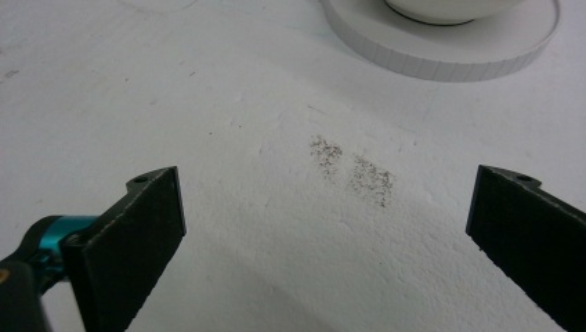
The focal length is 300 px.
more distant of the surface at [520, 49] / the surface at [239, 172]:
the surface at [520, 49]
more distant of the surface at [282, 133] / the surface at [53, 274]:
the surface at [282, 133]
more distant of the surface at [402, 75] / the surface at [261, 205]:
the surface at [402, 75]
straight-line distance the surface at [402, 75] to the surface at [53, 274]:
0.201 m
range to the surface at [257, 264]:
0.137 m
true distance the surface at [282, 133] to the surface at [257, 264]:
0.075 m
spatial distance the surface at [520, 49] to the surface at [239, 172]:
0.193 m
